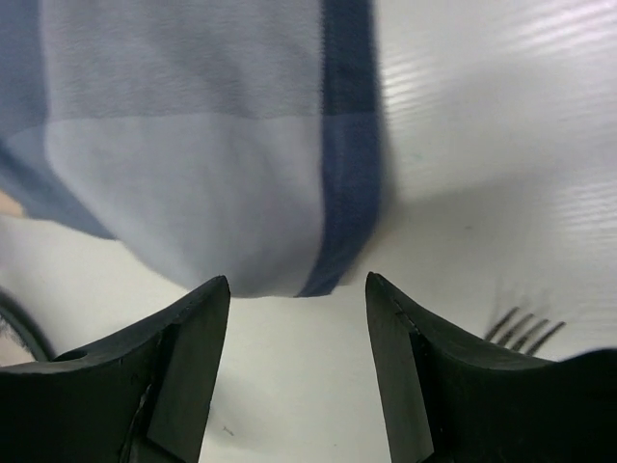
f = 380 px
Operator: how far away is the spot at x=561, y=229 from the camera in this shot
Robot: Approximately 16.6 cm
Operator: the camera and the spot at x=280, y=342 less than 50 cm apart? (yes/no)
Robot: Yes
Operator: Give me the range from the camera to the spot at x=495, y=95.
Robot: Approximately 15.9 cm
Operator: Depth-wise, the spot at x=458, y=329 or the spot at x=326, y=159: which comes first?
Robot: The spot at x=458, y=329
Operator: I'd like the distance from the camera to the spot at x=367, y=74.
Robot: Approximately 17.4 cm
